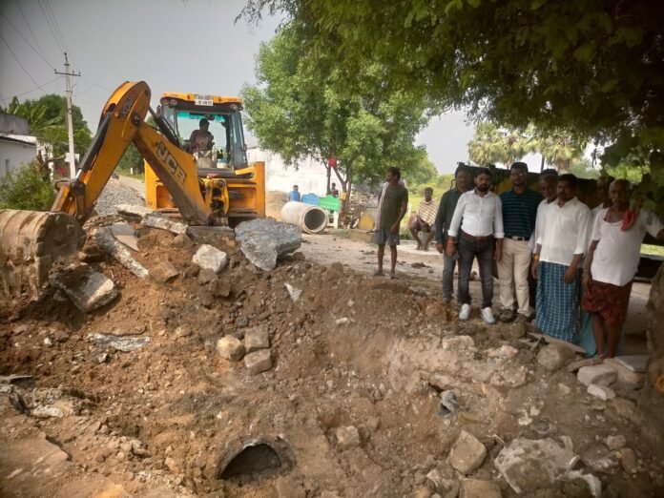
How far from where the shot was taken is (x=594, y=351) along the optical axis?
3.83 meters

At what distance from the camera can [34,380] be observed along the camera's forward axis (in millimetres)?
3672

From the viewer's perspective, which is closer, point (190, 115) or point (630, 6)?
point (630, 6)

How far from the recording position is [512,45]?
335 centimetres

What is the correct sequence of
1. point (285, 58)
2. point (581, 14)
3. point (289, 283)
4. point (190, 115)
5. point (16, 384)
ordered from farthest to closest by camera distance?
point (285, 58) > point (190, 115) > point (289, 283) > point (16, 384) > point (581, 14)

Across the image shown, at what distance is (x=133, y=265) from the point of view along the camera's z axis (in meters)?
5.11

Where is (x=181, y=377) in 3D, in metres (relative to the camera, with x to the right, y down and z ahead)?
(-1.43, 1.22, 4.05)

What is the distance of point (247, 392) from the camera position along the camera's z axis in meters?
3.95

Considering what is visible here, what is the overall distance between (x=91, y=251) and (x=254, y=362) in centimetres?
243

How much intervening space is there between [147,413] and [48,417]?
2.29 feet

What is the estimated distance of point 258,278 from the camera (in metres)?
5.41

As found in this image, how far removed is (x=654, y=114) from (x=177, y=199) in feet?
17.4

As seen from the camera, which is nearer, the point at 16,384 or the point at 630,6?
the point at 630,6

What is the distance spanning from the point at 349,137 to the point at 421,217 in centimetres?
561

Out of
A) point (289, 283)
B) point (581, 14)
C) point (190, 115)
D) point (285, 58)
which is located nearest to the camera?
point (581, 14)

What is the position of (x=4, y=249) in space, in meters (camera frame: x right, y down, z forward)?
(-3.28, 0.00, 4.26)

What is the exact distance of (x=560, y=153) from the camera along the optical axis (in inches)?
902

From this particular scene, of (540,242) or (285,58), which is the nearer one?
(540,242)

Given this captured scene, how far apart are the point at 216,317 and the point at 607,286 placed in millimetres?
3842

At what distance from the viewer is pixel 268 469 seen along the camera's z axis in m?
3.29

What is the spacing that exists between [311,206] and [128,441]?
431 inches

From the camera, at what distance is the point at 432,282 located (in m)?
6.65

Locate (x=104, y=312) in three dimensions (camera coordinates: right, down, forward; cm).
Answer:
(-248, 69, 464)
